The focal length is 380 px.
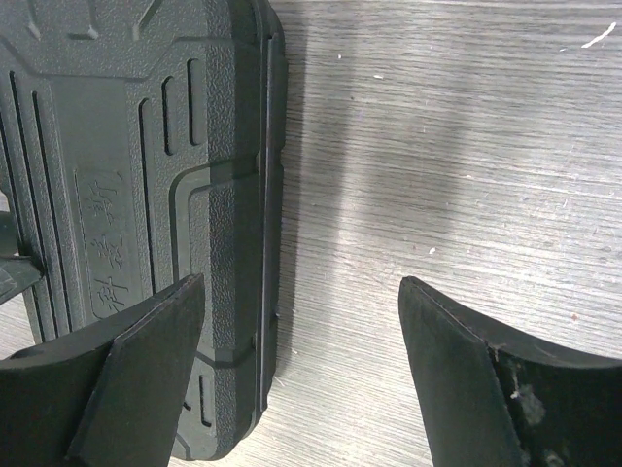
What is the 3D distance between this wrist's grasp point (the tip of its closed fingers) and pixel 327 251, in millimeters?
71

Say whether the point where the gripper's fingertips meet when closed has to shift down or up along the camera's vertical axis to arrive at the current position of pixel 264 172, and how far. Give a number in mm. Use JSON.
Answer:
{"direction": "up", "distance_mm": 47}

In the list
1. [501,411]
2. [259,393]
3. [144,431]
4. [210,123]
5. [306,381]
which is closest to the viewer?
[501,411]

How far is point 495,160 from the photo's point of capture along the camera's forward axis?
176mm

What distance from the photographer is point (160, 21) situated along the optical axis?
0.462 feet

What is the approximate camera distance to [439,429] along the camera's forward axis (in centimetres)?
10.5

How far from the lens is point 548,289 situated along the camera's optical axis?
0.606 feet

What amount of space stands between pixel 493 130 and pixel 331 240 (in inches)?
3.81

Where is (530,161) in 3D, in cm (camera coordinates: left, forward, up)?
(-10.2, 17.2, 3.4)

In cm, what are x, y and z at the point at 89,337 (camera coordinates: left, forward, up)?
(4.9, 8.6, -2.3)

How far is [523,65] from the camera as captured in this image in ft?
0.532

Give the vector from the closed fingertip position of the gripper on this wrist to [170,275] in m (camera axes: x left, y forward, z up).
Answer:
(0.060, 0.025, 0.000)

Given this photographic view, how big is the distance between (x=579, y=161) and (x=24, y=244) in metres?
0.277

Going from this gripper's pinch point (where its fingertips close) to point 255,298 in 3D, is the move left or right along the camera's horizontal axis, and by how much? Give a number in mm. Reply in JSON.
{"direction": "left", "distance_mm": 22}

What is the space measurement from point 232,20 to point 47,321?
195mm

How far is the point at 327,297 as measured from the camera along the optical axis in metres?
0.227

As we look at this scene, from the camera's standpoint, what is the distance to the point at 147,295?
0.183 meters

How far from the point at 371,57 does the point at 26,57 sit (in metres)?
0.156

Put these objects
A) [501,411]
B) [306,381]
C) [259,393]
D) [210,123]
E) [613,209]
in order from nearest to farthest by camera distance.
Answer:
[501,411] → [210,123] → [613,209] → [259,393] → [306,381]

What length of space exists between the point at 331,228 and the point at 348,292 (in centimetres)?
3.9

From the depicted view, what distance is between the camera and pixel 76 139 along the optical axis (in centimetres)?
17.1

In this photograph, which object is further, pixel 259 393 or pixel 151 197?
pixel 259 393

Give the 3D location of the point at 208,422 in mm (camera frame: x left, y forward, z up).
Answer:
(50, 195, -95)

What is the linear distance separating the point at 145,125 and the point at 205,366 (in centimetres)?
11.3

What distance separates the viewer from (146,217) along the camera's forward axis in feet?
0.557

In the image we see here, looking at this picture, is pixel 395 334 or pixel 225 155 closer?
pixel 225 155

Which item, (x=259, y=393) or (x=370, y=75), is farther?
(x=259, y=393)
